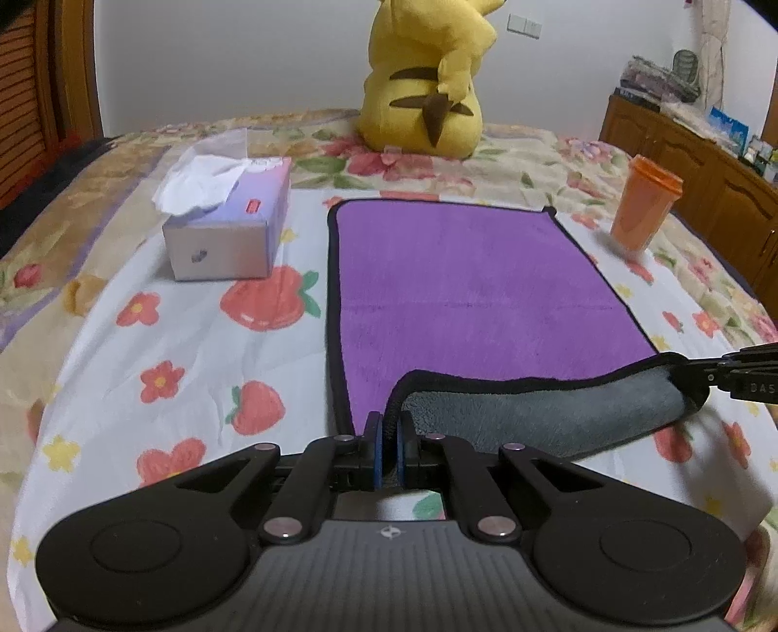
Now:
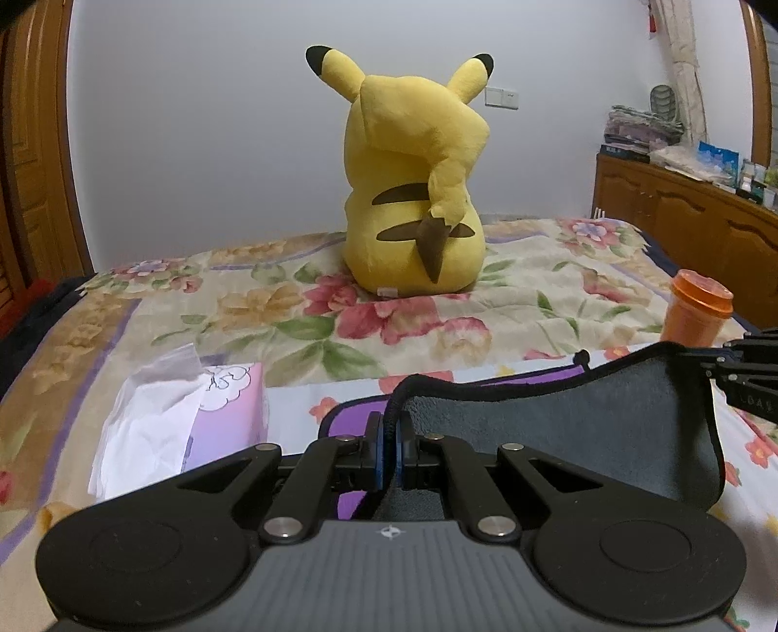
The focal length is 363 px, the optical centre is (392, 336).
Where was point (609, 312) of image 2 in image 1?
[585, 201]
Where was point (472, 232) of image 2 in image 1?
[471, 113]
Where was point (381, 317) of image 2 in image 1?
[385, 164]
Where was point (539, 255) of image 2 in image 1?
[532, 153]
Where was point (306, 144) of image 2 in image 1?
[329, 41]
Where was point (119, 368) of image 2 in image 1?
[151, 186]
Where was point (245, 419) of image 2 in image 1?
[278, 179]
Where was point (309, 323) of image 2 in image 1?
[324, 161]
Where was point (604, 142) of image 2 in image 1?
[619, 86]
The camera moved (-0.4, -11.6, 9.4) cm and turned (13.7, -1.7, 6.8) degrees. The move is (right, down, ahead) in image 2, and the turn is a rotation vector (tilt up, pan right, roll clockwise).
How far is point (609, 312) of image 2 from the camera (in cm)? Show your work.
Match in image 1: (585, 201)
Lens distortion: too large to triangulate
Depth by eye ≈ 52.9 cm
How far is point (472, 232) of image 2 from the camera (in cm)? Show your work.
Match in image 1: (471, 113)
Lens distortion: too large to triangulate
Depth by eye ≈ 55.4 cm
